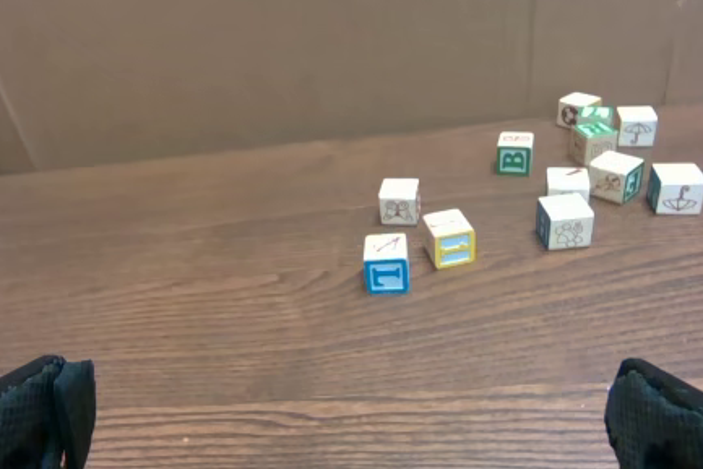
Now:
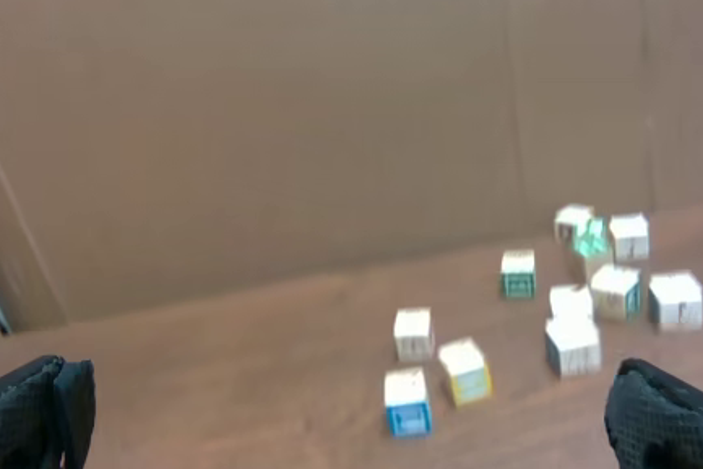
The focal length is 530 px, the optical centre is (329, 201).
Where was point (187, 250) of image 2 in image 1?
[166, 104]
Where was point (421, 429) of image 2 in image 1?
[398, 287]
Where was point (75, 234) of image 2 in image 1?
[45, 76]
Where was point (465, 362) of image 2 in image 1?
[451, 226]
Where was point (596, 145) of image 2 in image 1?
[617, 24]
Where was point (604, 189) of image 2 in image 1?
[618, 77]
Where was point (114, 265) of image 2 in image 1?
[87, 114]
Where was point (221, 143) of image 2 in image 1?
out of view
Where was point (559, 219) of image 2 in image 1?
[564, 101]
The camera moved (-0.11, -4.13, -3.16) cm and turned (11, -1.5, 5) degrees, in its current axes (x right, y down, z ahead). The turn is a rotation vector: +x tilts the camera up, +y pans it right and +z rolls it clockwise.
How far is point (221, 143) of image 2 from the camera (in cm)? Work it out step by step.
Same point in image 1: out of view, so can't triangulate
Estimated depth ≈ 64.1 cm
